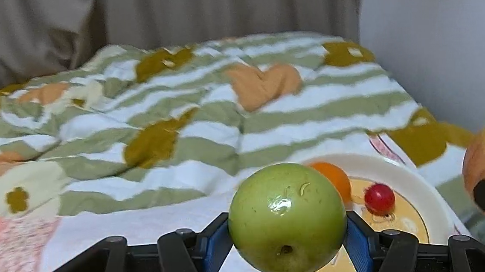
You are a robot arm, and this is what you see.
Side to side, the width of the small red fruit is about 3 cm.
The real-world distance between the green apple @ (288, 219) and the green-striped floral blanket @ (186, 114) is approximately 71 cm.
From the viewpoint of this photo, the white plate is 32 cm away.
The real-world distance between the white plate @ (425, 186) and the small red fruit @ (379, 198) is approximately 5 cm.
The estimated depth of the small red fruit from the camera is 31 cm.
